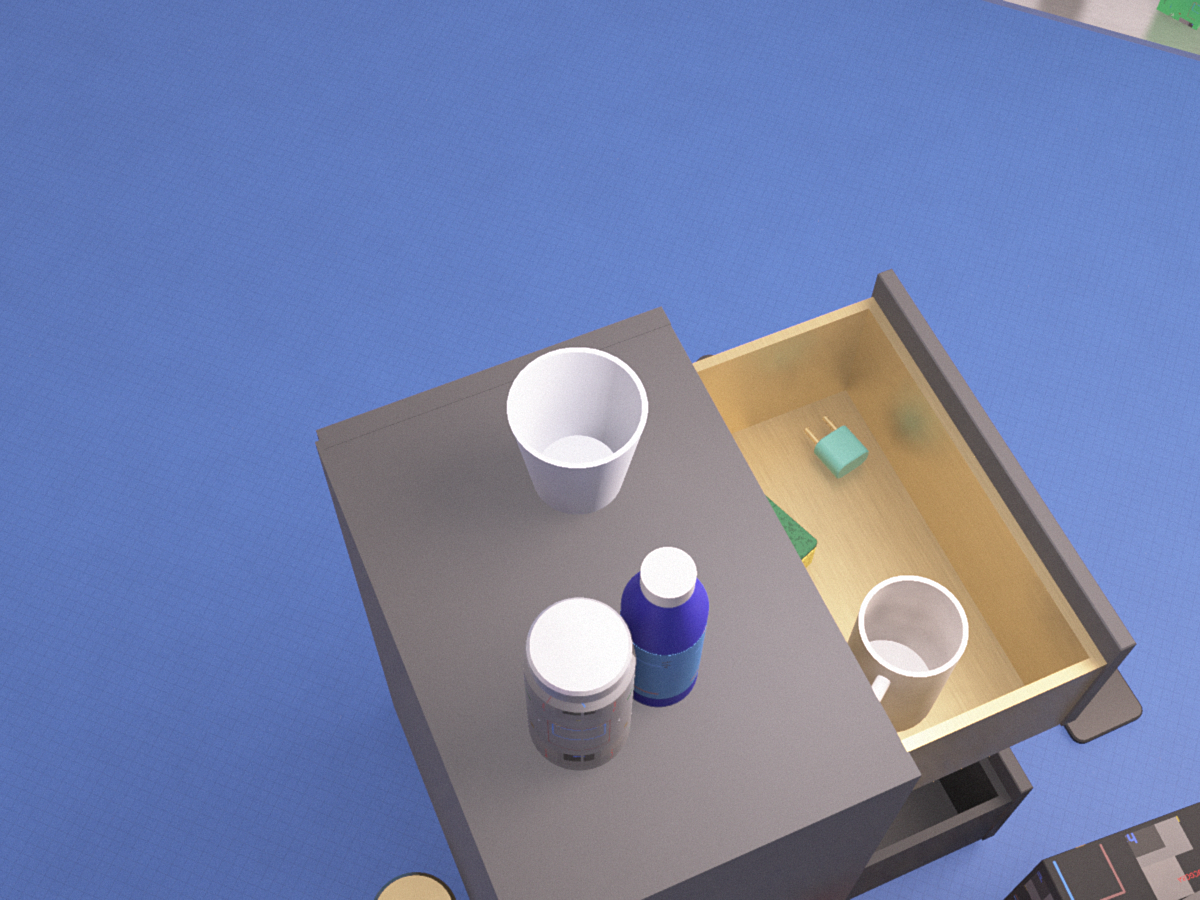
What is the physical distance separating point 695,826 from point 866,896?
21.51 inches

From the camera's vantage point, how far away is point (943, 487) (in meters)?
1.139

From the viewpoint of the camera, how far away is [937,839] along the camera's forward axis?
1306mm

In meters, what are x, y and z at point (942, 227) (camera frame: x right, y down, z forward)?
(0.390, -0.253, 1.768)

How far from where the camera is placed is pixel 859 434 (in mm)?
1231

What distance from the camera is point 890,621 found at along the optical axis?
1109 mm

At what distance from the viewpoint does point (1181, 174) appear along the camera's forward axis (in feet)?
5.937

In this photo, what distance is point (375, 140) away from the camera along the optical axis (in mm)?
1822

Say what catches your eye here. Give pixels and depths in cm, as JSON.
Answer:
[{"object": "charger", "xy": [839, 449], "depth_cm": 120.0}, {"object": "cup", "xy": [577, 426], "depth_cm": 103.0}]

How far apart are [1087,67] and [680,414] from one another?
1.092 meters

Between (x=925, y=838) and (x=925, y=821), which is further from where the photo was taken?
(x=925, y=821)

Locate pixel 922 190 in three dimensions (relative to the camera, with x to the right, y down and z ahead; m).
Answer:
(0.373, -0.300, 1.794)

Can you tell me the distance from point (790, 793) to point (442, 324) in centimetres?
89.1

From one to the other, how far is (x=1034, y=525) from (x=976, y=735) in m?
0.145

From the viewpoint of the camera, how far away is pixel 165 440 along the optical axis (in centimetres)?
161.9

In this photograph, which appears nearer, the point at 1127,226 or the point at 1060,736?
the point at 1060,736

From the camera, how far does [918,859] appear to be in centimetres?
135.1

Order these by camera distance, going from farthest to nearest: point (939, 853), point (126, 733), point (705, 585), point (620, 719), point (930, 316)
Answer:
point (930, 316), point (126, 733), point (939, 853), point (705, 585), point (620, 719)
